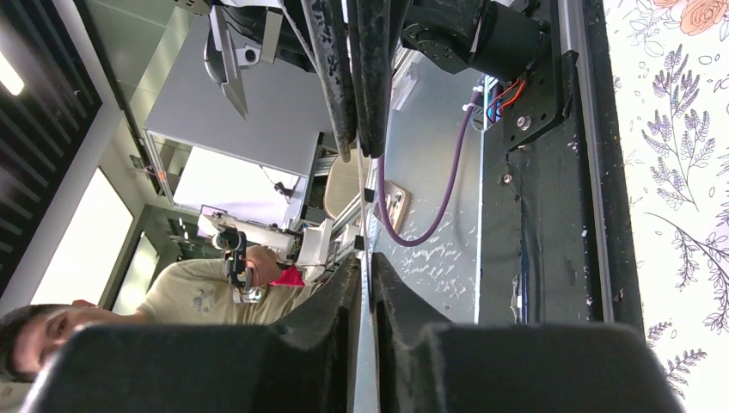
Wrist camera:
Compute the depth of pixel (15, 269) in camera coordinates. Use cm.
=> 307.8 cm, roughly.
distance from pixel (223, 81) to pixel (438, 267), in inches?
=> About 18.3 in.
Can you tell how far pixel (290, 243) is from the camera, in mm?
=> 1030 mm, roughly.
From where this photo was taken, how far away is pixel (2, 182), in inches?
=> 111.2 in from the camera.
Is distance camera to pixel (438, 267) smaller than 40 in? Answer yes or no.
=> Yes.
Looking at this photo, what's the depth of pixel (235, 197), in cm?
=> 312.1 cm or so.
